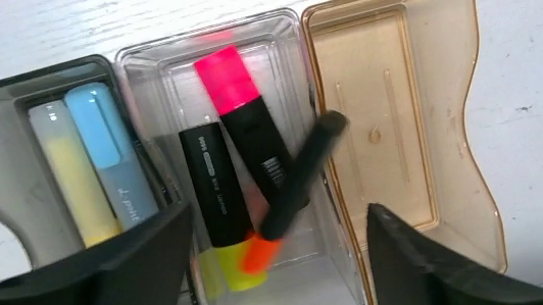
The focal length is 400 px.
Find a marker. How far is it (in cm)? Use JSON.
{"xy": [90, 102], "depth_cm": 21.1}
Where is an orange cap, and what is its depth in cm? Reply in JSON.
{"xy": [262, 250], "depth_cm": 23.9}
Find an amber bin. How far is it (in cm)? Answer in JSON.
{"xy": [394, 50], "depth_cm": 24.5}
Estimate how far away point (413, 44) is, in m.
0.246
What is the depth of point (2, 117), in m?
0.224
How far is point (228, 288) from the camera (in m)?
0.263
